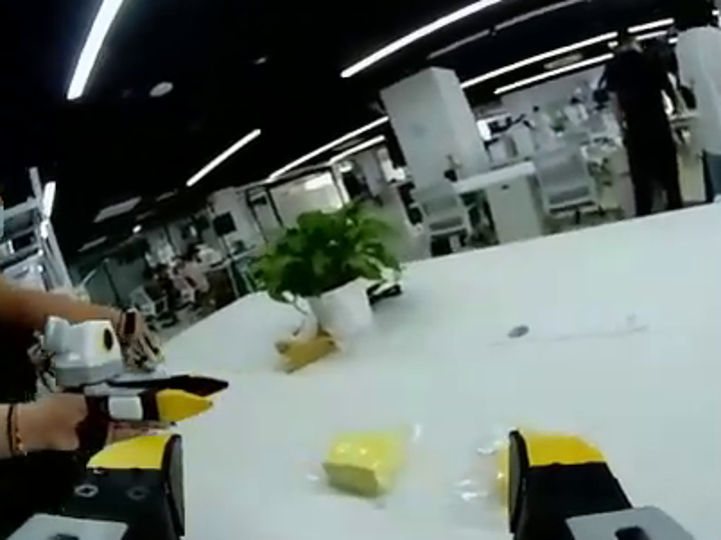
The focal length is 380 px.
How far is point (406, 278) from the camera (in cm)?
124.3
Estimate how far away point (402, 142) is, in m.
5.411
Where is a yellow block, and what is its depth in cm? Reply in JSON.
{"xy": [364, 461], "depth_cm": 40.4}
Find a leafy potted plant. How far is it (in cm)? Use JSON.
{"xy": [325, 261], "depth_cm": 82.3}
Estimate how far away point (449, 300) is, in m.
0.911
